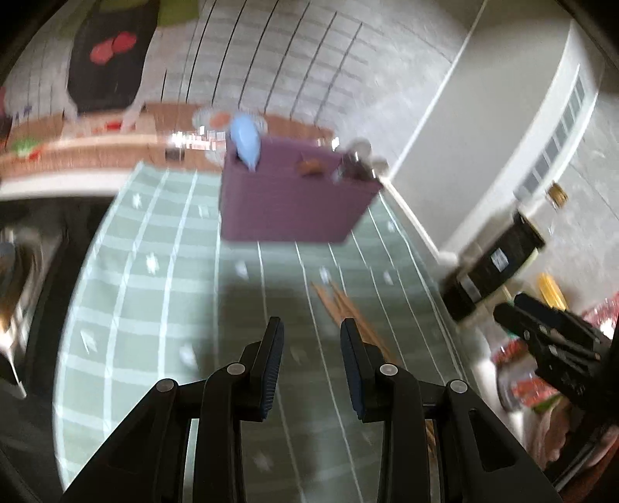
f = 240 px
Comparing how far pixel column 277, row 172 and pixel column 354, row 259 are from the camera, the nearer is pixel column 277, row 172.
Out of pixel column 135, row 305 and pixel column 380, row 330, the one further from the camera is pixel column 380, row 330.
